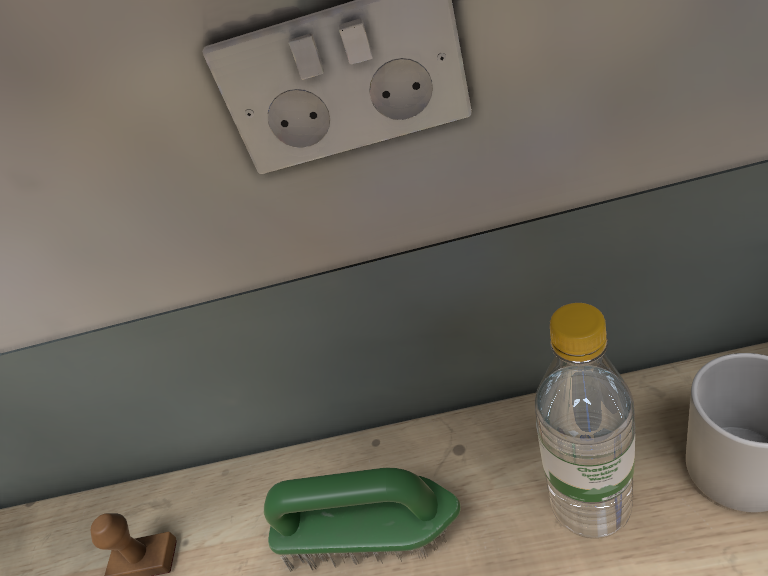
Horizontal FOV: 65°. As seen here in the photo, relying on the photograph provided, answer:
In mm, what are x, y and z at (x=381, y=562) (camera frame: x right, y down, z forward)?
(-2, 227, 496)

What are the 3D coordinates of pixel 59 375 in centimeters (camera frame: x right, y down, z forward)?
(-28.4, 7.7, 52.4)

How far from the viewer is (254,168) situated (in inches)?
16.10

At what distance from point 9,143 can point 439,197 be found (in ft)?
0.941

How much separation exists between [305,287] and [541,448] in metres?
0.215

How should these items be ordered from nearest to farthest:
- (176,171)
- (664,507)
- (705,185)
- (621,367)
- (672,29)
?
(672,29), (176,171), (705,185), (664,507), (621,367)

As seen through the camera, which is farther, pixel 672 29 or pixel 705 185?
pixel 705 185

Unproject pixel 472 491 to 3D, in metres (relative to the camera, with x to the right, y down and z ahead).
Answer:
(0.077, 0.177, 0.520)

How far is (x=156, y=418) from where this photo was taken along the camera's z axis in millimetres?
571

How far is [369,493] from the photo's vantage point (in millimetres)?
453

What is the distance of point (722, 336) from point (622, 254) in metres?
0.157

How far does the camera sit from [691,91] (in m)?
0.394

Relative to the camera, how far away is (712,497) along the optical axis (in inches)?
18.02

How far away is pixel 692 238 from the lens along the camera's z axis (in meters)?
0.471

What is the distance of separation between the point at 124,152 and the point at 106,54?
6.4 centimetres

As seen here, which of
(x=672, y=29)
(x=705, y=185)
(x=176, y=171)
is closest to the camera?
(x=672, y=29)

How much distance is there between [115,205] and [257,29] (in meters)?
0.164

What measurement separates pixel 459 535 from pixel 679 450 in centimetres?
19.7

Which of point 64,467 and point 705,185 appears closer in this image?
point 705,185

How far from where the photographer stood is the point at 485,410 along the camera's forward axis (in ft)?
1.895

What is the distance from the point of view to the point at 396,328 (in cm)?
51.4

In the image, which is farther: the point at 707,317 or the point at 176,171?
the point at 707,317

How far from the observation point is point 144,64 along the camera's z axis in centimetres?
35.9
